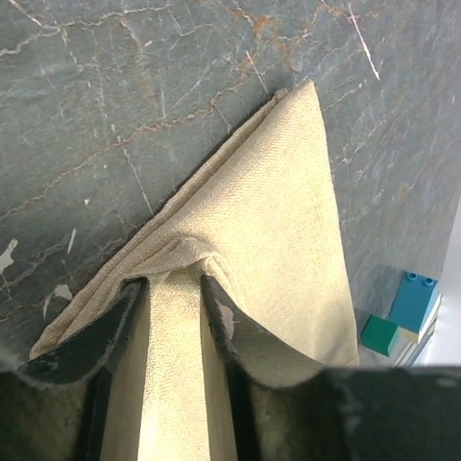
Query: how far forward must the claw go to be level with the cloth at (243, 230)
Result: 38 mm from the fingertips.
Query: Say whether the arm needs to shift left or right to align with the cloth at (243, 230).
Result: The answer is right.
